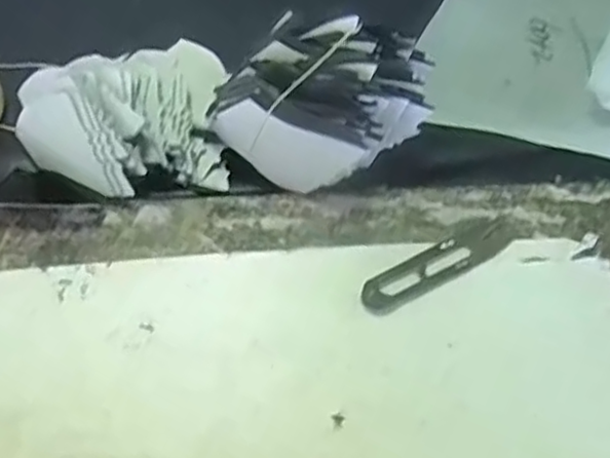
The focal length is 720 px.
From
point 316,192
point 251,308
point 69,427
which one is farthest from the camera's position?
point 316,192

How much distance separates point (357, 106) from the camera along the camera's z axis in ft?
1.376

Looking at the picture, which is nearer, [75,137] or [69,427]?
[69,427]

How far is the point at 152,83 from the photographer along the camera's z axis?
1.521ft

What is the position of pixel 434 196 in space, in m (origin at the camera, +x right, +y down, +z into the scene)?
(0.083, -0.021, 0.464)

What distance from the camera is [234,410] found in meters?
0.386

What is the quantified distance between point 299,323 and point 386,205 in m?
0.099

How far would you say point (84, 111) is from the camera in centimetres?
44.5

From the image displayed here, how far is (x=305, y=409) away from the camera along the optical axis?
0.387 meters

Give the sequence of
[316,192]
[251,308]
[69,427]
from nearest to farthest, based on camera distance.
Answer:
[69,427] → [251,308] → [316,192]

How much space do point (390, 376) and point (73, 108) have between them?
0.826 ft

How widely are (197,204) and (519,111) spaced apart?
22.6 centimetres

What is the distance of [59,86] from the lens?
45.2 cm

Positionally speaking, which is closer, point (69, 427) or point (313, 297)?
point (69, 427)

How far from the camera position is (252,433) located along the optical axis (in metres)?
0.379

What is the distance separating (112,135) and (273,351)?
0.165 m

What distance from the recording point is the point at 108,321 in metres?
0.409

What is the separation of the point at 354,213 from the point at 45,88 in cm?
21.2

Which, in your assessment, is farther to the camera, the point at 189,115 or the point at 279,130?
the point at 189,115

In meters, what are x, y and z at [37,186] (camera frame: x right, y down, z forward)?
(-0.186, -0.030, 0.500)

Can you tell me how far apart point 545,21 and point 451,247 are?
0.244 meters

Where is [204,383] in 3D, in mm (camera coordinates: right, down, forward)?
(-55, 85, 393)

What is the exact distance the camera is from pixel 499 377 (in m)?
0.399
